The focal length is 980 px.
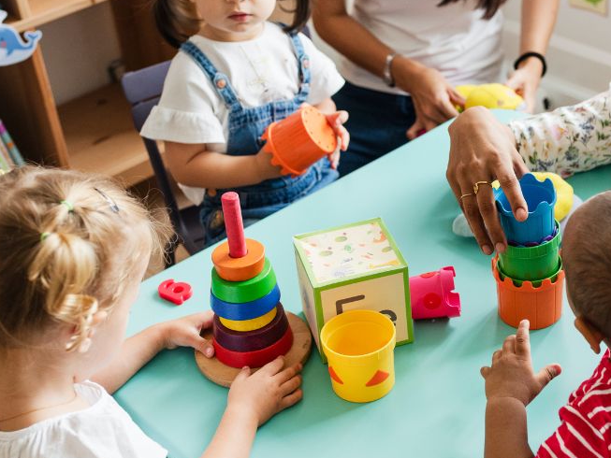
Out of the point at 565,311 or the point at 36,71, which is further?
the point at 36,71

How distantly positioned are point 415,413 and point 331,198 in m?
0.51

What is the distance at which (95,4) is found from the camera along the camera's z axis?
2790mm

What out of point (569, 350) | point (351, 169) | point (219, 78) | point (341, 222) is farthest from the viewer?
point (351, 169)

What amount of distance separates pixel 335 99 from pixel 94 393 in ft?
4.42

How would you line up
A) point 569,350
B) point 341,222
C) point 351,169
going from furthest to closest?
point 351,169, point 341,222, point 569,350

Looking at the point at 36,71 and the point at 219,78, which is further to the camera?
the point at 36,71

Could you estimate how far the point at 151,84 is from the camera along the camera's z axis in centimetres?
205

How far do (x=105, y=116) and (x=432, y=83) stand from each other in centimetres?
128

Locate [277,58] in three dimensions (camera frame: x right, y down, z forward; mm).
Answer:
(-55, -339, 1962)

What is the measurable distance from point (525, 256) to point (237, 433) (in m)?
0.43

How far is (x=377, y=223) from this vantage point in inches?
53.2

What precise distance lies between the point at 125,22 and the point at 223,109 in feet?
4.33

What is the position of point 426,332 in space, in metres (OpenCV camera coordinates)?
(0.16, 0.14, 1.32)

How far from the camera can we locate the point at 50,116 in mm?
2663

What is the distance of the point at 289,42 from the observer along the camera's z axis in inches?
78.8

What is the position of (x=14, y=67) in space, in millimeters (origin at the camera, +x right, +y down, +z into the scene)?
(-763, -424, 2630)

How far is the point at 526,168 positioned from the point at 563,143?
0.13 m

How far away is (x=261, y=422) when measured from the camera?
3.93ft

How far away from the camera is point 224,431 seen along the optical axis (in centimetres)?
117

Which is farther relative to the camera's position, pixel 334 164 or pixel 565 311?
pixel 334 164

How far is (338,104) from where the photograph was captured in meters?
2.39

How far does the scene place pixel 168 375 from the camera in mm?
1305
